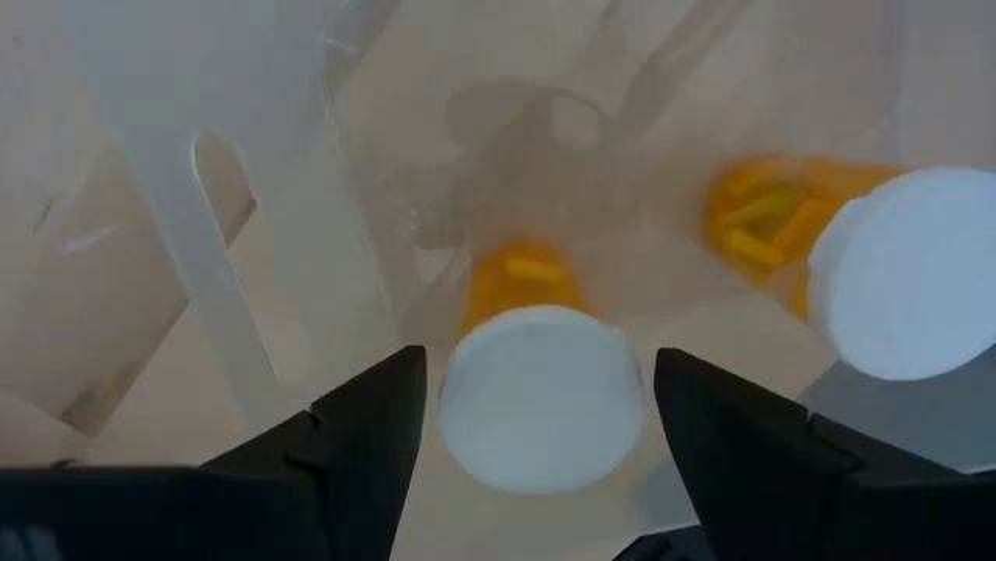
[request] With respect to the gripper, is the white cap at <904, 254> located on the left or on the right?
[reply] Right.
